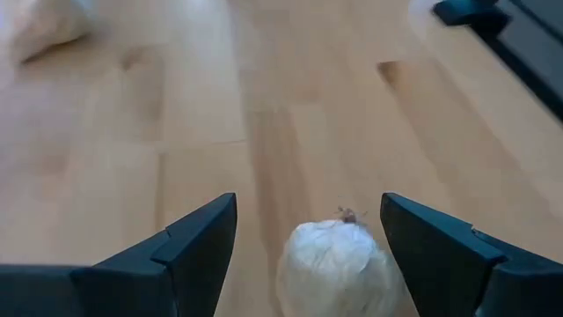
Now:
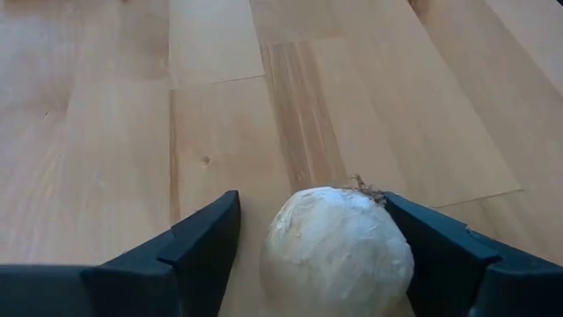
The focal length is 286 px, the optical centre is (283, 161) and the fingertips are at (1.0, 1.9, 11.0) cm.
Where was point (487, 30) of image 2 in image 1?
[449, 100]
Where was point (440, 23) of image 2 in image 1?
[408, 92]
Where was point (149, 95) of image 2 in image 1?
[140, 158]
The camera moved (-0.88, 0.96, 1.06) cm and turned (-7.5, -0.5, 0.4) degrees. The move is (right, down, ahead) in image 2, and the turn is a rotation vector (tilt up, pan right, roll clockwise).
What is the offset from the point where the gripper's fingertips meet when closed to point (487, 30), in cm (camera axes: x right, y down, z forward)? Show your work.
Same point in image 1: (449, 100)
Lens distortion: small
With the camera's turn undone = (449, 100) rotated by (7.5, 0.5, -0.4) degrees = (458, 58)
Shift in x = 458 - 487 = -29 px
Pixels from centre = 458 - 283 = 175 px
Depth = (focal length · move right - pixels from centre · move ahead) / shift = (286 · (-0.88) - 175 · 1.06) / (-29) = (-251.68 - 185.5) / (-29) = -437.18 / (-29) = 15.1 cm
Right of the camera ≈ 10.9 cm
Down from the camera ≈ -7.0 cm
Offset = (right, down, depth) - fingertips = (10.9, -7.0, 15.1) - (1.0, 1.9, 11.0) = (9.9, -8.9, 4.1) cm
If I closed now, would that point be between the fingertips? no
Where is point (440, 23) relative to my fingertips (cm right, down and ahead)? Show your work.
Same point in image 1: (408, 92)
Lens distortion: small
With the camera's turn undone = (408, 92) rotated by (7.5, 0.5, -0.4) degrees = (416, 50)
Shift in y = 50 - 23 = 27 px
Pixels from centre = 50 - 161 = -111 px
Depth = (focal length · move down - pixels from centre · move ahead) / shift = (286 · 0.96 - (-111) · 1.06) / 27 = (274.56 - (-117.66)) / 27 = 392.22 / 27 = 14.5 cm
Right of the camera = (x - centre x) · depth / focal length = (440 - 283) · 14.5 / 286 = 8.0 cm
Down from the camera = (y - centre y) · depth / focal length = (23 - 161) · 14.5 / 286 = -7.0 cm
Offset = (right, down, depth) - fingertips = (8.0, -7.0, 14.5) - (1.0, 1.9, 11.0) = (7.0, -8.9, 3.5) cm
If I closed now, would that point be between the fingertips? no
